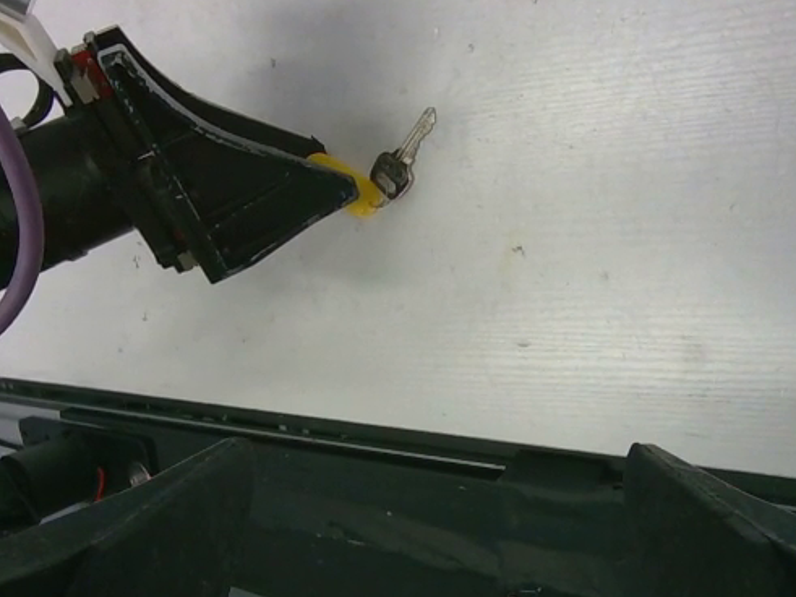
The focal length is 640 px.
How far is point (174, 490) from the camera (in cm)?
10.5
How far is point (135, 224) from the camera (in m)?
0.280
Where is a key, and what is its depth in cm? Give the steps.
Location: (394, 167)
Edges: (383, 194), (423, 112)
Apparent size = √((423 - 383)² + (194 - 112)²) = 91 px
Physical size ≈ 4.8 cm
Distance = focal length · physical size / apparent size = 640 · 4.8 / 91 = 33.8 cm
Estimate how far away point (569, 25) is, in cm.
28.7
